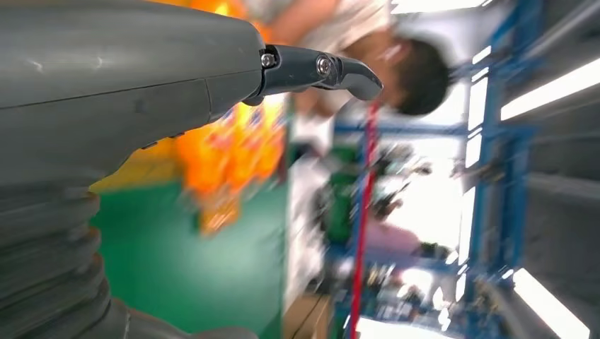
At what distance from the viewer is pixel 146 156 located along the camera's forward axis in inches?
15.73
